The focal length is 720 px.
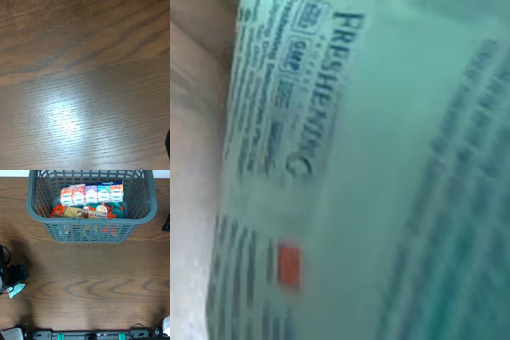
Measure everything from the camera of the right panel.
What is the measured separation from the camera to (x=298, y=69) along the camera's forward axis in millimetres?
88

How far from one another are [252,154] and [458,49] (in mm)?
28

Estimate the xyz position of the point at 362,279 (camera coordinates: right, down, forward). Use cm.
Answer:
(0.3, 1.2, 7.8)

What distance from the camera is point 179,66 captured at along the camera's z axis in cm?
12.0

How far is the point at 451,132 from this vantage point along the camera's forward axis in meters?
0.07

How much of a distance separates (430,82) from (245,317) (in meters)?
0.04

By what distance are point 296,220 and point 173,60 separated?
0.05m

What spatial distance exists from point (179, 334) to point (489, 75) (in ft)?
0.27

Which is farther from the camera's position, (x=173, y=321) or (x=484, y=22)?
(x=173, y=321)

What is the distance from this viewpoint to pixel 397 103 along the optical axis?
0.255 feet

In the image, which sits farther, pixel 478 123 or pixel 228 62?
pixel 228 62

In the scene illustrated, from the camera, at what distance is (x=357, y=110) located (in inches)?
3.15

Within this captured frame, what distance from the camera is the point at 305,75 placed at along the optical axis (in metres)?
0.09

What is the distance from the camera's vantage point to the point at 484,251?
75mm

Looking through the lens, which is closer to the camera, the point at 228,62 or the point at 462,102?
the point at 462,102

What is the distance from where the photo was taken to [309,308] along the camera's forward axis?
3.26 inches

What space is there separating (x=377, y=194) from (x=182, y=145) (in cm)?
5.5

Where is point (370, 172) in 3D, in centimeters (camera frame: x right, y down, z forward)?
(0.3, 0.0, 7.7)

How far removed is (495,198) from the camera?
0.242 feet

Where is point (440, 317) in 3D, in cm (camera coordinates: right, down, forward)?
(1.1, 1.6, 7.7)
